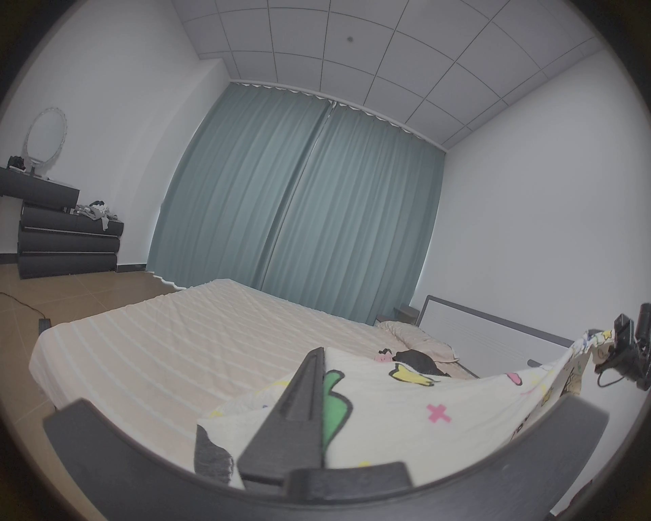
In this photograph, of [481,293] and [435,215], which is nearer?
[481,293]

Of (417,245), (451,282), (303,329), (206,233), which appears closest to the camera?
(303,329)

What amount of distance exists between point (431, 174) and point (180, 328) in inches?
111.39

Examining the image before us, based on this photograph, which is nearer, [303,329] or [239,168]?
[303,329]

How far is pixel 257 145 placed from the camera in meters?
1.737

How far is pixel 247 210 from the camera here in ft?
5.683

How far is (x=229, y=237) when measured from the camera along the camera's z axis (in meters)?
1.712

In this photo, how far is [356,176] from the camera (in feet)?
6.114

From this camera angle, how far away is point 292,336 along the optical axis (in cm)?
88.3

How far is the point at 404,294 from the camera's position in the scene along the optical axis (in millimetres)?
1973

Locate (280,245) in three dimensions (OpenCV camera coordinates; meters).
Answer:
(-0.452, -0.157, 1.783)

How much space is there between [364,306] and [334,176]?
1.485 meters

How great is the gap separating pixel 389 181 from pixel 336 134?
2.776 feet

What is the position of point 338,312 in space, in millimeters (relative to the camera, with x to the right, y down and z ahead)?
(157, 565, 1852)

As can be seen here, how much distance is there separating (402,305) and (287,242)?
1.533 meters

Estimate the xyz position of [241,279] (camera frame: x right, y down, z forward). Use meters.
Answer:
(-0.866, 0.199, 1.725)

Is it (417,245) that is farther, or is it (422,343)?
(417,245)

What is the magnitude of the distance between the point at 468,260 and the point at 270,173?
2.159m

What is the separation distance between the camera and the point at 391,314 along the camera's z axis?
6.597 ft

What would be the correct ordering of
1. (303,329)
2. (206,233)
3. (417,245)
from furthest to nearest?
(417,245)
(206,233)
(303,329)

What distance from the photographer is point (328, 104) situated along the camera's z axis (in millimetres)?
1832

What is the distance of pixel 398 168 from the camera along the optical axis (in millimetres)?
1922

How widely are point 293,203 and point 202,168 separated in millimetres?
1206
